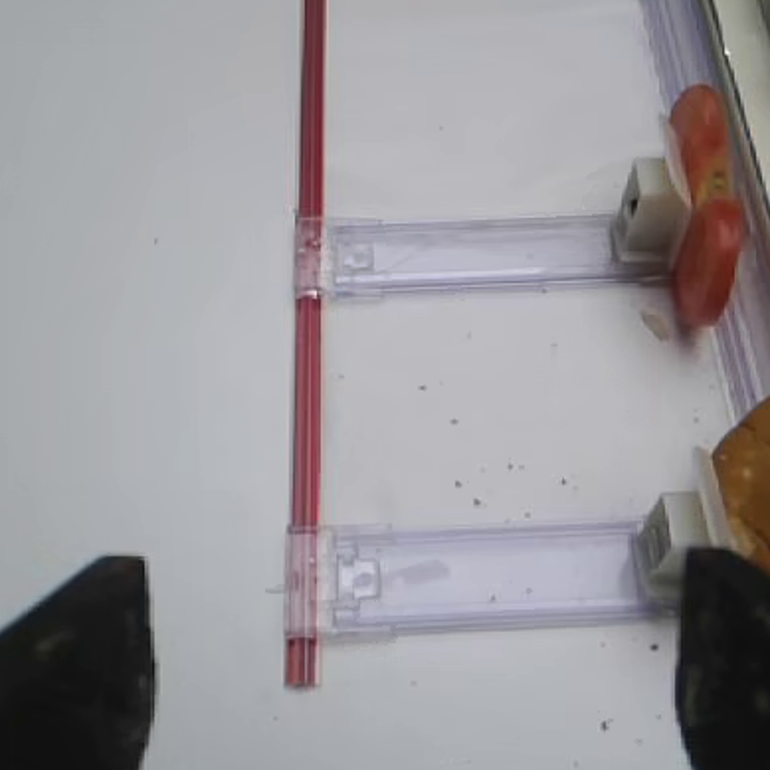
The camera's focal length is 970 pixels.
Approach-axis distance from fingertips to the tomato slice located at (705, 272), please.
Roughly 234 mm.
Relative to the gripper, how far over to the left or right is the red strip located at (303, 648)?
35 mm to the left.
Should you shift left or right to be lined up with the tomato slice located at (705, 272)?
Right.
